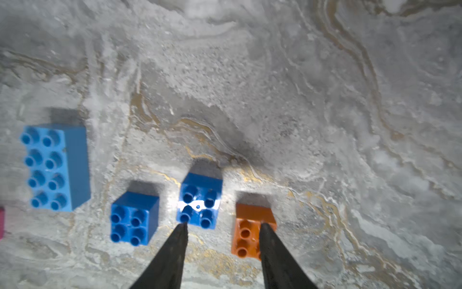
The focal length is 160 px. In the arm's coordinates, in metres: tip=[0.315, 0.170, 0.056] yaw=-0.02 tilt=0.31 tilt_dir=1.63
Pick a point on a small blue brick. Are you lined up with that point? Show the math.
Small blue brick: pixel (135, 208)
Spot straight below the gripper: (226, 194)
Offset right in the picture ≈ -0.073 m
Offset up in the picture ≈ -0.003 m
Picture right, in the arm's axes = (cos(yaw), sin(yaw)) = (cos(-0.02), sin(-0.02)) = (1.000, -0.020)
Picture up, in the arm's axes = (-sin(yaw), cos(yaw)) = (0.020, 1.000)
Move = offset right * picture right + offset up * picture up = -0.073 * (1.000, -0.020) + (-0.003) * (0.020, 1.000) = (-0.073, -0.002) m
Goal = tip + move = (0.315, 0.170) + (-0.073, -0.002) = (0.242, 0.168) m
Distance to move = sqrt((-0.073)^2 + (-0.002)^2) = 0.073 m
Lined up (within 0.02 m)? 0.073 >= 0.02, so no
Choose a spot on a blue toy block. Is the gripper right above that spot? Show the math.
Blue toy block: pixel (201, 188)
Spot straight below the gripper: (226, 194)
Offset right in the picture ≈ -0.019 m
Offset up in the picture ≈ 0.015 m
Picture right, in the arm's axes = (cos(yaw), sin(yaw)) = (cos(-0.02), sin(-0.02)) = (1.000, -0.020)
Picture up, in the arm's axes = (-sin(yaw), cos(yaw)) = (0.020, 1.000)
Move = offset right * picture right + offset up * picture up = -0.019 * (1.000, -0.020) + 0.015 * (0.020, 1.000) = (-0.019, 0.015) m
Goal = tip + move = (0.315, 0.170) + (-0.019, 0.015) = (0.296, 0.185) m
Distance to move = sqrt((-0.019)^2 + 0.015^2) = 0.024 m
Lined up (within 0.02 m)? 0.024 >= 0.02, so no
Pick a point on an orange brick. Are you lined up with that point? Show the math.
Orange brick: pixel (251, 215)
Spot straight below the gripper: (226, 194)
Offset right in the picture ≈ 0.019 m
Offset up in the picture ≈ -0.010 m
Picture right, in the arm's axes = (cos(yaw), sin(yaw)) = (cos(-0.02), sin(-0.02)) = (1.000, -0.020)
Picture up, in the arm's axes = (-sin(yaw), cos(yaw)) = (0.020, 1.000)
Move = offset right * picture right + offset up * picture up = 0.019 * (1.000, -0.020) + (-0.010) * (0.020, 1.000) = (0.019, -0.010) m
Goal = tip + move = (0.315, 0.170) + (0.019, -0.010) = (0.334, 0.160) m
Distance to move = sqrt(0.019^2 + (-0.010)^2) = 0.021 m
Lined up (within 0.02 m)? 0.021 >= 0.02, so no
